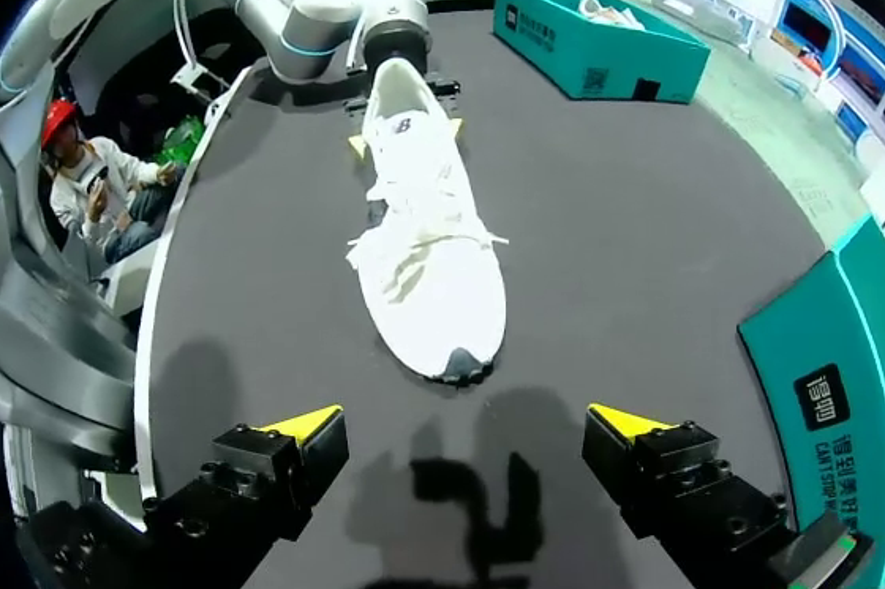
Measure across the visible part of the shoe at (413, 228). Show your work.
Physical size ≈ 9.8 cm
Endpoints: (348, 259), (473, 202)
Size in the image = √((473 - 348)² + (259 - 202)²) = 137 px
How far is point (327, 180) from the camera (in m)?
0.357
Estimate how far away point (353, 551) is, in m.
0.181
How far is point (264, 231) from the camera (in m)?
0.324
